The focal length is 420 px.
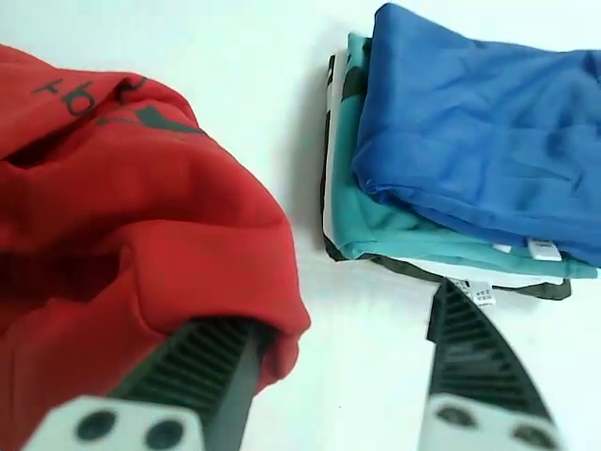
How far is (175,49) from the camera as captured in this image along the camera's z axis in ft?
0.93

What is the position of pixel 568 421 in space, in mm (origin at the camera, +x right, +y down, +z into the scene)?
(169, 127, 276)

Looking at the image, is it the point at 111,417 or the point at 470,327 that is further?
the point at 470,327

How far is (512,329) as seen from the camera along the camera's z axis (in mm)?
283

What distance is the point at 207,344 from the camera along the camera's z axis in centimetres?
9.8

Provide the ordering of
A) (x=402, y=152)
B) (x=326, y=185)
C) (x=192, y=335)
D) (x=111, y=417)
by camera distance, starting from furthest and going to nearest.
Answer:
(x=326, y=185)
(x=402, y=152)
(x=192, y=335)
(x=111, y=417)

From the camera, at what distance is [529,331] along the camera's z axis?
0.28m

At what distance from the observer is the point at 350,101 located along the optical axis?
245 millimetres

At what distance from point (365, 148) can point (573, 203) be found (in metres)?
0.11

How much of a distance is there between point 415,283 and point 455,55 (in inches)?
5.60

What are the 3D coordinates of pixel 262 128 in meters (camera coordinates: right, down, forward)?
(-0.031, -0.065, 0.282)

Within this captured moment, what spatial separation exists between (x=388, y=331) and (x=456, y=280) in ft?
0.17

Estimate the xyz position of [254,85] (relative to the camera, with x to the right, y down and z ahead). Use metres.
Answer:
(-0.037, -0.095, 0.288)

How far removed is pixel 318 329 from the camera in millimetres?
258

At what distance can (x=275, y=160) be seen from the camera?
0.28 m

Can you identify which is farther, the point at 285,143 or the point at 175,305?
the point at 285,143

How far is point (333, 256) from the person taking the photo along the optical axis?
0.25m

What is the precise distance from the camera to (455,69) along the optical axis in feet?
0.82

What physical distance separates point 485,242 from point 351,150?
8.7cm

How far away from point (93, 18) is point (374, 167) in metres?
0.21

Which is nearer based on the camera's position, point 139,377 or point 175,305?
point 139,377

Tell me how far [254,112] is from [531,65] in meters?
0.18

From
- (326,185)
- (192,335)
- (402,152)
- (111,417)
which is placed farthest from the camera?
(326,185)
